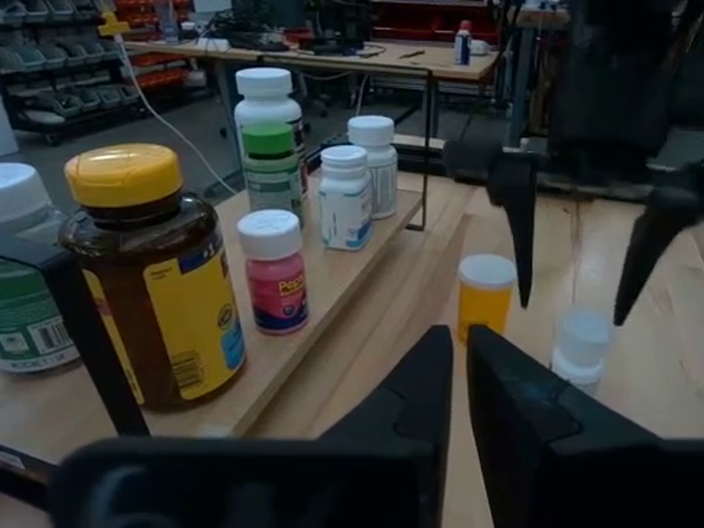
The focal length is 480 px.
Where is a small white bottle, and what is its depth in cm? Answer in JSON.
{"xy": [583, 348], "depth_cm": 30.1}
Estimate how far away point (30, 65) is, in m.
3.121
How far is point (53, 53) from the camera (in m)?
3.230
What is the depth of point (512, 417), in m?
0.073
